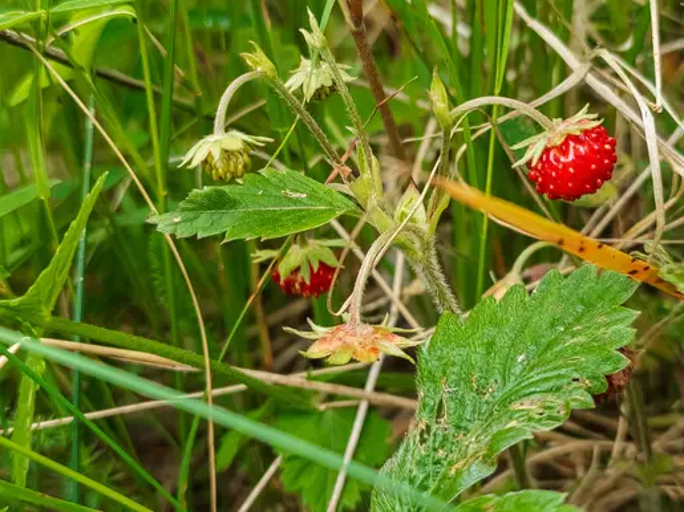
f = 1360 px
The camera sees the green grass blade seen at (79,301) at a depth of 19.8 cm.
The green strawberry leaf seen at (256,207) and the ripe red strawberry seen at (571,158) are 4.1 cm apart.
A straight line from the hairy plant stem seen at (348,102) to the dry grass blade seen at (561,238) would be 3.3 cm long.
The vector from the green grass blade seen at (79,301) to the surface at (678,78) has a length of 11.7 cm.
